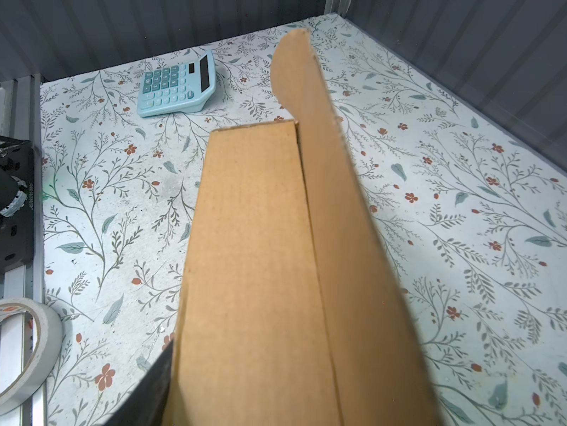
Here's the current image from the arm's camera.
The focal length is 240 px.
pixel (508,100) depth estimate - 46.5 centimetres
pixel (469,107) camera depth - 47.2 centimetres
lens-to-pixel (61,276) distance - 25.3 centimetres
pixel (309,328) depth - 6.9 centimetres
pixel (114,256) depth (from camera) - 27.1 centimetres
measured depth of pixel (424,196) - 36.0 centimetres
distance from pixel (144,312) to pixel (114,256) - 7.9 centimetres
